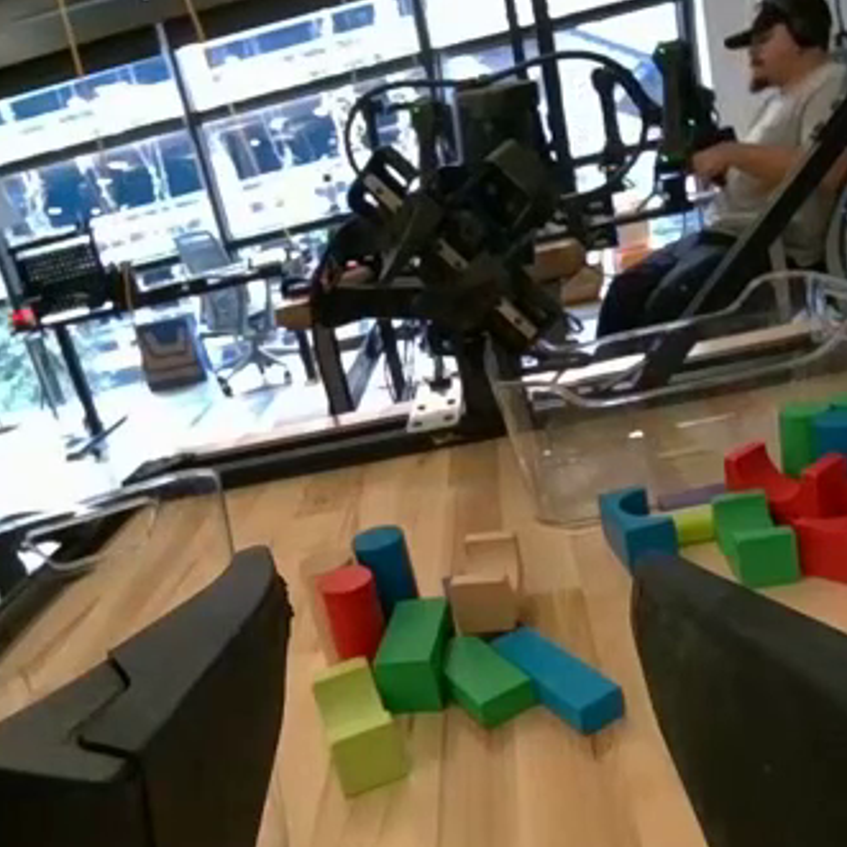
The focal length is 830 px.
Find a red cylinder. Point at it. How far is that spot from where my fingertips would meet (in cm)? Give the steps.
Where the fingertips would meet: pixel (461, 597), depth ≈ 11.0 cm
Red cylinder: pixel (356, 623), depth ≈ 42.7 cm
Forward = object depth − fingertip depth = 42.7 − 11.0 = 31.7 cm
Right of the fingertips ≈ -2.4 cm
Down from the fingertips ≈ 6.9 cm
Straight-line distance = √(forward² + right² + down²) = √(31.7² + (-2.4)² + 6.9²) = 32.5 cm
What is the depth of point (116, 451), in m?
3.829
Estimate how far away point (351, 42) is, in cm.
413.1
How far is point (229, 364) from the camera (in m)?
4.223
